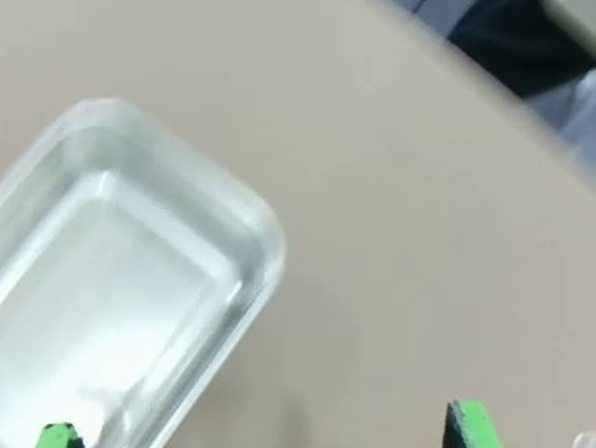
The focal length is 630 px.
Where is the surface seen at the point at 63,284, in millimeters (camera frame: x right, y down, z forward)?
(-122, 30, 311)

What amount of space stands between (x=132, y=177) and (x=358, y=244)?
0.436 feet

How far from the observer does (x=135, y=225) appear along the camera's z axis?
33.1cm

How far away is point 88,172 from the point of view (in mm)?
336

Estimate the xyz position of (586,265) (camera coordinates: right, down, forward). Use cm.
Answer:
(19.7, 2.5, 39.8)

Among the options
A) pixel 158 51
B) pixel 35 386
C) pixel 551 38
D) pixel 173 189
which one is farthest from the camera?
pixel 551 38

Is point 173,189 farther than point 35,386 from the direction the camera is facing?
Yes

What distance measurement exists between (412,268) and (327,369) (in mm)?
79

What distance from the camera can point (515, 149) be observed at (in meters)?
0.41

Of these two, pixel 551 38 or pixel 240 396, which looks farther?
pixel 551 38

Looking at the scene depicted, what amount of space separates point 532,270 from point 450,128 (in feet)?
0.35

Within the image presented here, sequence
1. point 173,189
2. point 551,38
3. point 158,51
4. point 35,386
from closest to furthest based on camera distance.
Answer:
point 35,386, point 173,189, point 158,51, point 551,38

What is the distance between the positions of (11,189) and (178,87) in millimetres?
120

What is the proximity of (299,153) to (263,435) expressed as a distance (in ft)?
0.53

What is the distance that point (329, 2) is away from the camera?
0.41 meters

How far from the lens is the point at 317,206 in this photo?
1.176 ft

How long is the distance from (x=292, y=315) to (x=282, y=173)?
0.08 metres

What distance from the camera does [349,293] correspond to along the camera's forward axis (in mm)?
346

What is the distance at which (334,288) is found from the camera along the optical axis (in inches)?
13.58

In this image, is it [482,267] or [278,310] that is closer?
[278,310]

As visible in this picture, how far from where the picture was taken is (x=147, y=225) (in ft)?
1.09

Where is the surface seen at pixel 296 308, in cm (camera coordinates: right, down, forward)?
(-0.1, 4.5, 33.6)

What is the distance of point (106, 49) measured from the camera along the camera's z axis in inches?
14.33
